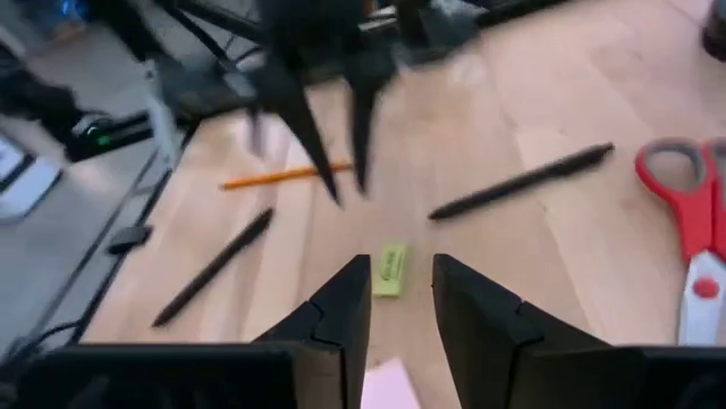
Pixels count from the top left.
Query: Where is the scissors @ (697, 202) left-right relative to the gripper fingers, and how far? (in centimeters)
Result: 18.6 centimeters to the right
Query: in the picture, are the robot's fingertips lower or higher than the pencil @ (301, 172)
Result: lower
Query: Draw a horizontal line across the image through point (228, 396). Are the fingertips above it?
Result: yes
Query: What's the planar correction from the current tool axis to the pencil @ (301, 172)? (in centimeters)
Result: 7.8 centimeters to the left; 4.6 centimeters down
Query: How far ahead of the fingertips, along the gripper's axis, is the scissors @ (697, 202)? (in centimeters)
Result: 10.7 centimeters
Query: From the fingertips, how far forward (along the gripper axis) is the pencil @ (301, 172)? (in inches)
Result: 11.0 inches
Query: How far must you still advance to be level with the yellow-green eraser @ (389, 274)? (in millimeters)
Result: 140 millimeters
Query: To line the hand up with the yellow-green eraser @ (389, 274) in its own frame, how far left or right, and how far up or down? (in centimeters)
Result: 0.8 centimeters to the right; 8.6 centimeters down
